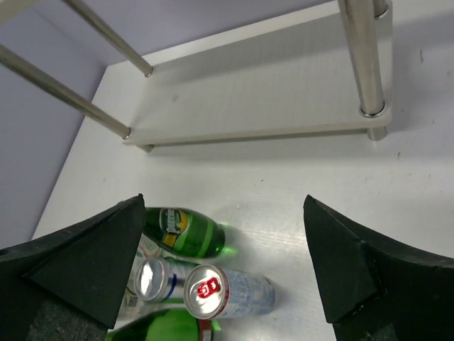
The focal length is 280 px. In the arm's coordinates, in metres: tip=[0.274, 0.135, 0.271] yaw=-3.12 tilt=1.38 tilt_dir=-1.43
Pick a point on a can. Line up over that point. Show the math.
Can: at (218, 293)
Spot straight below the gripper: (336, 265)
Error right in the image ≈ -0.090 m
Error up in the image ≈ -0.036 m
Image right, in the arm's axes = (cos(yaw), sin(yaw)) = (cos(-3.12), sin(-3.12)) = (-1.000, -0.022)
Image up, in the arm's axes = (-sin(yaw), cos(yaw)) = (0.022, -1.000)
Move = error right * image right + error up * image up = -0.090 * (-1.000, -0.022) + (-0.036) * (0.022, -1.000) = (0.089, 0.038) m
Goal = tip + move = (0.274, 0.135) + (0.089, 0.038) = (0.363, 0.173) m
Length of the move = sqrt(0.089^2 + 0.038^2) = 0.097 m
Lined up to begin with (within 0.02 m)? 0.097 >= 0.02, so no
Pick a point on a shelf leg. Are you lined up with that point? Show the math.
Shelf leg: at (357, 12)
Spot straight below the gripper: (336, 265)
Error right in the image ≈ 0.089 m
Error up in the image ≈ 0.160 m
Image right, in the arm's axes = (cos(yaw), sin(yaw)) = (cos(-3.12), sin(-3.12)) = (-1.000, -0.022)
Image up, in the arm's axes = (-sin(yaw), cos(yaw)) = (0.022, -1.000)
Move = error right * image right + error up * image up = 0.089 * (-1.000, -0.022) + 0.160 * (0.022, -1.000) = (-0.085, -0.162) m
Goal = tip + move = (0.274, 0.135) + (-0.085, -0.162) = (0.189, -0.027) m
Length of the move = sqrt((-0.085)^2 + (-0.162)^2) = 0.183 m
Lined up (within 0.02 m)? 0.183 >= 0.02, so no
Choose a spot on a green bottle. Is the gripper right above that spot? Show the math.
Green bottle: at (185, 232)
Spot straight below the gripper: (336, 265)
Error right in the image ≈ -0.163 m
Error up in the image ≈ 0.039 m
Image right, in the arm's axes = (cos(yaw), sin(yaw)) = (cos(-3.12), sin(-3.12)) = (-1.000, -0.022)
Image up, in the arm's axes = (-sin(yaw), cos(yaw)) = (0.022, -1.000)
Move = error right * image right + error up * image up = -0.163 * (-1.000, -0.022) + 0.039 * (0.022, -1.000) = (0.164, -0.035) m
Goal = tip + move = (0.274, 0.135) + (0.164, -0.035) = (0.438, 0.100) m
Length of the move = sqrt(0.164^2 + (-0.035)^2) = 0.168 m
Lined up (within 0.02 m)? 0.168 >= 0.02, so no
